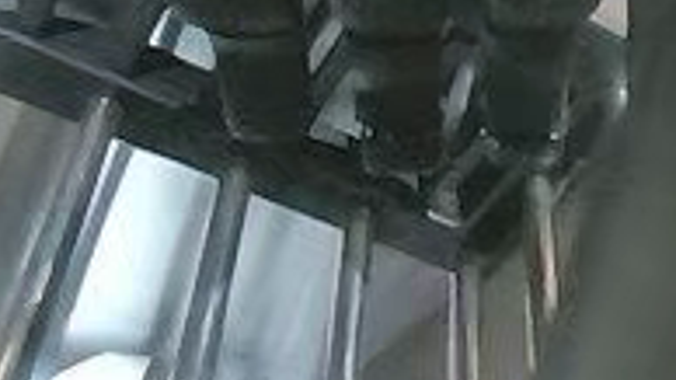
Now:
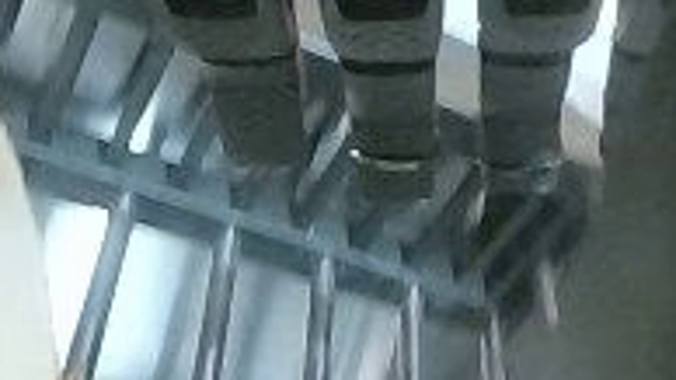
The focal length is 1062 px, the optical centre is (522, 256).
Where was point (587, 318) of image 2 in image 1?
on the gripper
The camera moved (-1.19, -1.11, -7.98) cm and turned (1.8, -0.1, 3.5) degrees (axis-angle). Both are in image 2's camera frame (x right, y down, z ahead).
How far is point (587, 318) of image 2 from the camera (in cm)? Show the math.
Same point in image 1: it moves with the camera, so can't triangulate
Depth ≈ 6.1 cm
